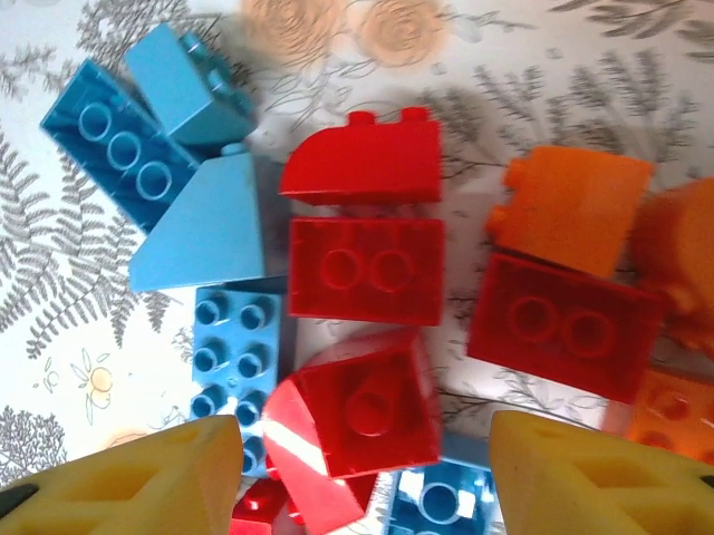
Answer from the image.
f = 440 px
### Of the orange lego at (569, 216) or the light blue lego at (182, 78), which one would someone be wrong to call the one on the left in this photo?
The orange lego.

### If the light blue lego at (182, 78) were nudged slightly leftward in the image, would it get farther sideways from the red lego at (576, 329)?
Yes.

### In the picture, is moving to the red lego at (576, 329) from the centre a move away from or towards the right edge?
Towards.

